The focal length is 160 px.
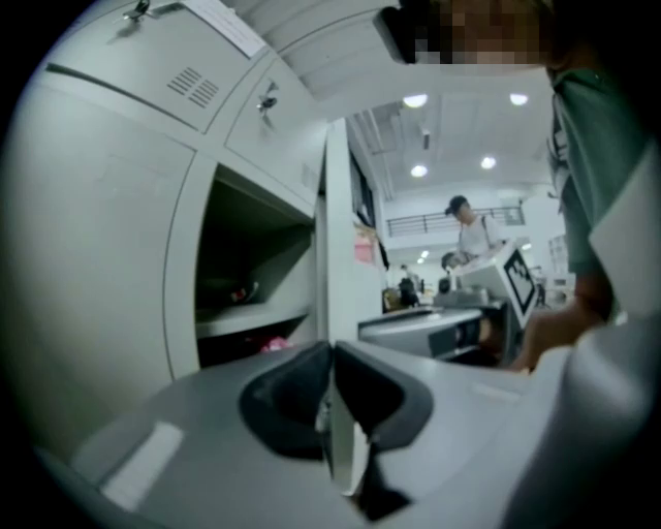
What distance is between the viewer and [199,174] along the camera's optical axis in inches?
5.06

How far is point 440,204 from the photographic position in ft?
16.11

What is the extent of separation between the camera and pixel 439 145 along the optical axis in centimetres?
335.1

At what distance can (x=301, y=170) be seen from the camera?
0.31 meters

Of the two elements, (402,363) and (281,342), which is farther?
(281,342)

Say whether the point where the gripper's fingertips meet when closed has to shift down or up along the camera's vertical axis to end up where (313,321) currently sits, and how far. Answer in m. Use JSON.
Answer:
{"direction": "down", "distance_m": 0.097}

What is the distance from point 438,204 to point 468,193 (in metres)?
1.30

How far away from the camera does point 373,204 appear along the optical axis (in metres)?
5.14

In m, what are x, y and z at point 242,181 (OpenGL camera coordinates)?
(-0.131, 0.123, -0.193)

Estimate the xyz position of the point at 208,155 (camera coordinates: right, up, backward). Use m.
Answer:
(-0.148, 0.132, -0.133)

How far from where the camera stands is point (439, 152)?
11.868 feet

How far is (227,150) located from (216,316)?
0.27 meters

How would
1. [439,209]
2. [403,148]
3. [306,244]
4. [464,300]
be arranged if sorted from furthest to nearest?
[439,209]
[403,148]
[306,244]
[464,300]

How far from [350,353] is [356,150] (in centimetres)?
455.6

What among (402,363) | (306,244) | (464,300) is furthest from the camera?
(306,244)

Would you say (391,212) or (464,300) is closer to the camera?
(464,300)

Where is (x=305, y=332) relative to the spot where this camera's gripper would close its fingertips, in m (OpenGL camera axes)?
(-0.080, -0.129, -0.290)

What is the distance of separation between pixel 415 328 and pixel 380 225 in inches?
212.92

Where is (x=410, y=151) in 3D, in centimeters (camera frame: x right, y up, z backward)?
(239.5, 346.4, -379.1)

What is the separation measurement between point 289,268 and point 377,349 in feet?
1.26

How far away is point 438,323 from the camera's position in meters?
0.09

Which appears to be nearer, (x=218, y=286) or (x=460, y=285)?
(x=460, y=285)

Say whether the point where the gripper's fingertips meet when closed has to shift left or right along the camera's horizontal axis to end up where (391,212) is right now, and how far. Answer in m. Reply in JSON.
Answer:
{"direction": "right", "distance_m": 2.377}

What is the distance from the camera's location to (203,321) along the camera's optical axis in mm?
184

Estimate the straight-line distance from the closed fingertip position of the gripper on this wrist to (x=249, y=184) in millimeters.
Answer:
239

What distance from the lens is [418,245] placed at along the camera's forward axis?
529.1 cm
